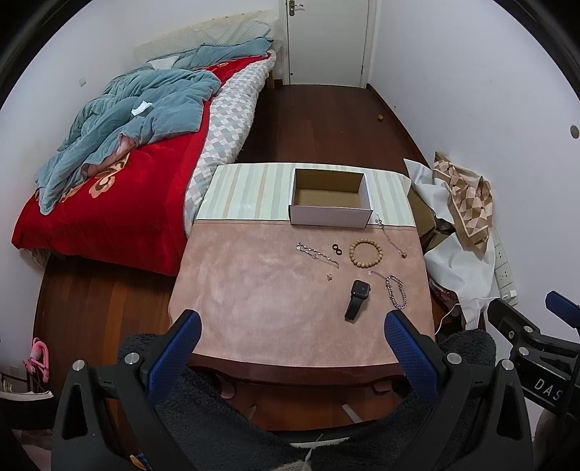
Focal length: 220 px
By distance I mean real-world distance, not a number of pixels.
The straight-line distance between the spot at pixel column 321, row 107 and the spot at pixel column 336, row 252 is 172.3cm.
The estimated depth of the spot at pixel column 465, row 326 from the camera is 65.0cm.
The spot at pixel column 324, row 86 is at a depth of 195.7cm.
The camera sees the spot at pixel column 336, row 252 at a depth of 48.1cm.
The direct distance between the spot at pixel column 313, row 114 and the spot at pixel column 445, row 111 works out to 106.6cm.
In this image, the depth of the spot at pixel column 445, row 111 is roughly 85.7cm.
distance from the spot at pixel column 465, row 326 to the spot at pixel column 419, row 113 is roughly 134.0cm
